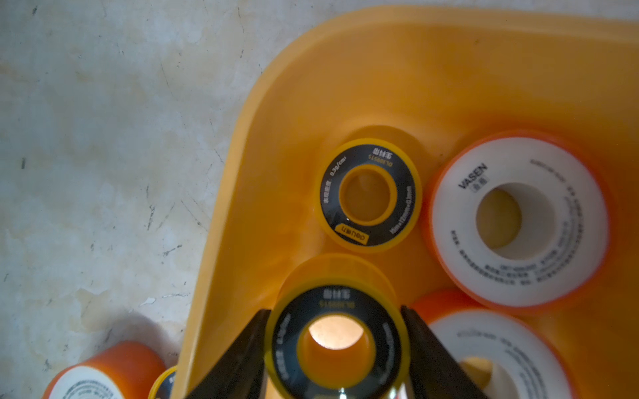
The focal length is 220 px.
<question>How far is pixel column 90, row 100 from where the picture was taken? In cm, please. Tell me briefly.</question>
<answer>17.4 cm from the camera.</answer>
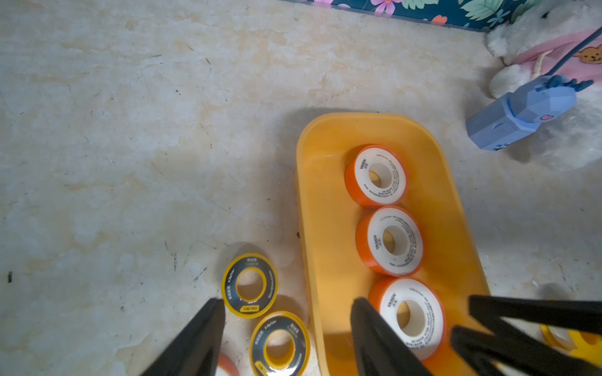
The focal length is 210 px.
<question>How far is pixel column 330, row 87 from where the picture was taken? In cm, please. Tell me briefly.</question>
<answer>31.3 cm from the camera.</answer>
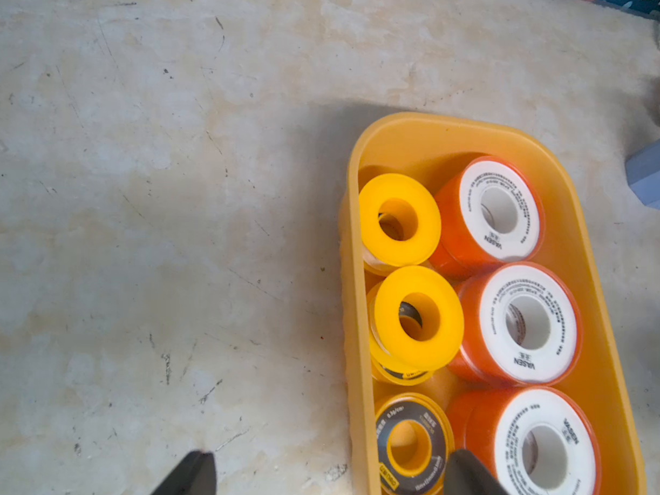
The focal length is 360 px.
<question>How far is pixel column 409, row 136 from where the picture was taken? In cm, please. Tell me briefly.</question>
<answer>23.8 cm from the camera.</answer>
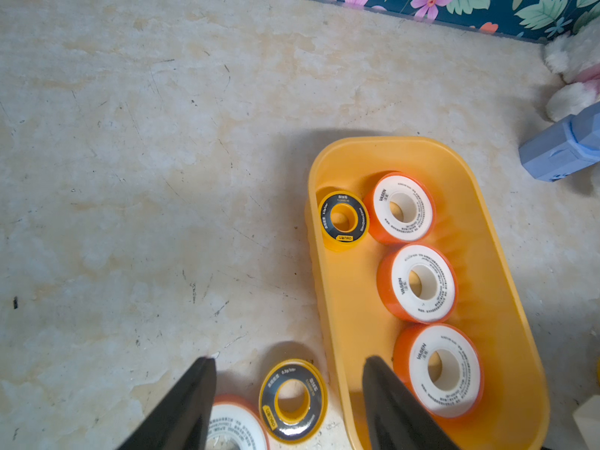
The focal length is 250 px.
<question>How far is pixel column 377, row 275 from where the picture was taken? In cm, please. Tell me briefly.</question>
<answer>25.3 cm from the camera.</answer>
